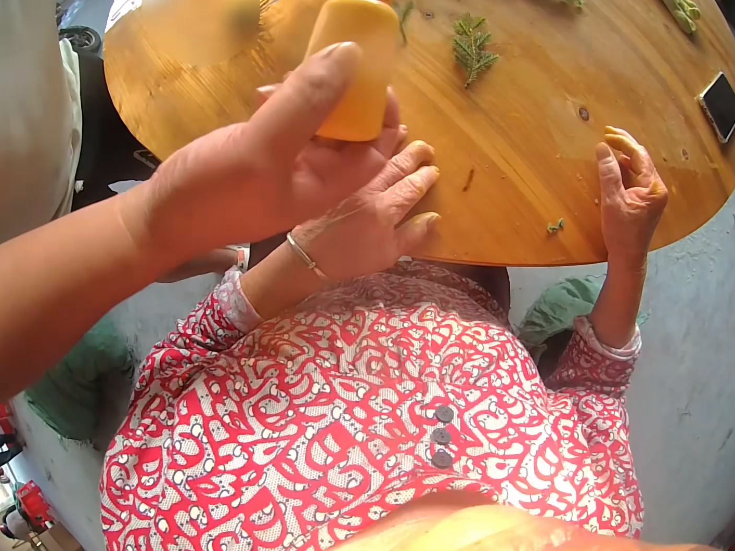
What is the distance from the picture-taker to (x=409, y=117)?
0.885 ft

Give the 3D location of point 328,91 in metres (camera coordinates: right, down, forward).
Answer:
(-0.018, -0.083, 0.128)

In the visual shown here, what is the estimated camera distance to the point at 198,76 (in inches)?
11.55

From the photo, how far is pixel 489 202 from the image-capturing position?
10.44 inches

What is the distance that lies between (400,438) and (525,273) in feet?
3.243

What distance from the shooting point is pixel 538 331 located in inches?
25.33

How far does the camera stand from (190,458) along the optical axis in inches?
5.57

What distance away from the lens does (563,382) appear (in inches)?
12.39

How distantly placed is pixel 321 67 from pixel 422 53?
20.5cm

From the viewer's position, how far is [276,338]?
0.241 metres

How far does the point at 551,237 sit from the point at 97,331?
1607 mm

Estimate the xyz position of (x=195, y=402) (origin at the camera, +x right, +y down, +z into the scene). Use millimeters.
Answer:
(-107, 80, 168)

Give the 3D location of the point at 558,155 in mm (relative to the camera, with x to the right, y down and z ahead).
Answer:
(184, -114, 252)

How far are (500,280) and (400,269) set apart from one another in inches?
6.62

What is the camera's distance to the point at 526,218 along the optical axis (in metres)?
0.262

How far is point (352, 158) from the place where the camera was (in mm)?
184
